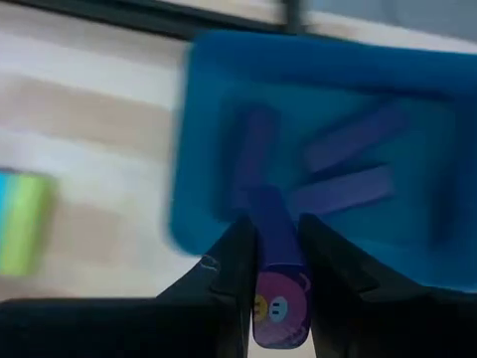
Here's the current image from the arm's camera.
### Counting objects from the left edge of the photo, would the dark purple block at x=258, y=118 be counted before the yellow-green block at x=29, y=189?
No.

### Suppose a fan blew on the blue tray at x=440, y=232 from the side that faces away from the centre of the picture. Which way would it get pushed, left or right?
Left.

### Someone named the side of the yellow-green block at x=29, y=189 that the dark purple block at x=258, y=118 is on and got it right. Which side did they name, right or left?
Right.

